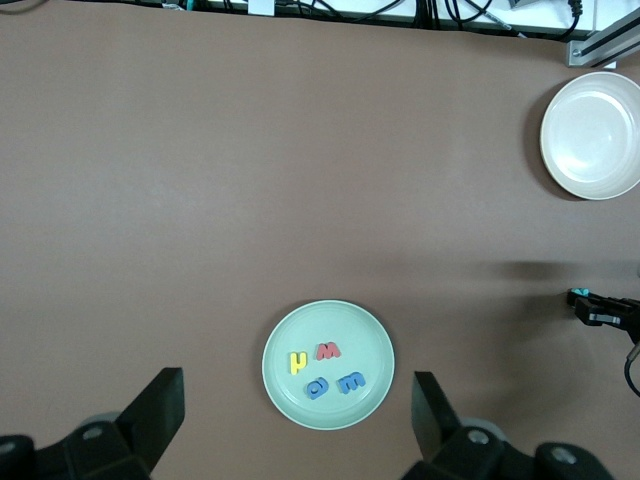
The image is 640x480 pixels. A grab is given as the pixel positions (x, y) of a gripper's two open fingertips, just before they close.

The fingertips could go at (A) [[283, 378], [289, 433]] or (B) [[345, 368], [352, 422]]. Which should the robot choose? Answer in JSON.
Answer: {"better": "B", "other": "slips"}

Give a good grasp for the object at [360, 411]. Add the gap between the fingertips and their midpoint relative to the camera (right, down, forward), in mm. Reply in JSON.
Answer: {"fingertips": [[322, 316], [324, 292]], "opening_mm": 37, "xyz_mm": [1, 92, 594]}

